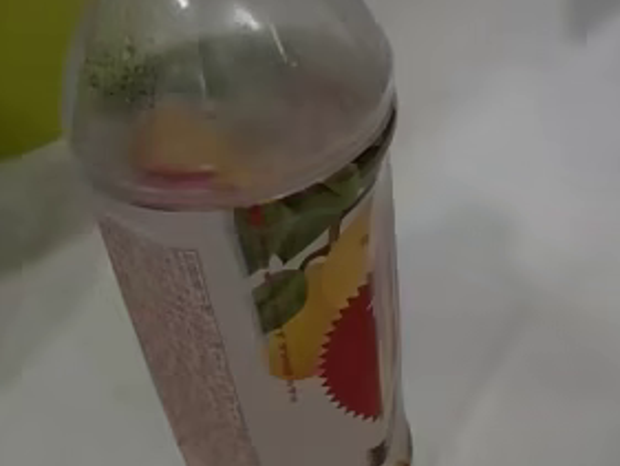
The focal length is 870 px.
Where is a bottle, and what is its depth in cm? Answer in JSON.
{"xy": [234, 124], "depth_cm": 15.2}
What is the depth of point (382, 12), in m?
0.48
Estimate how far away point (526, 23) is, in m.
0.46
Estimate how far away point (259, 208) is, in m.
0.16
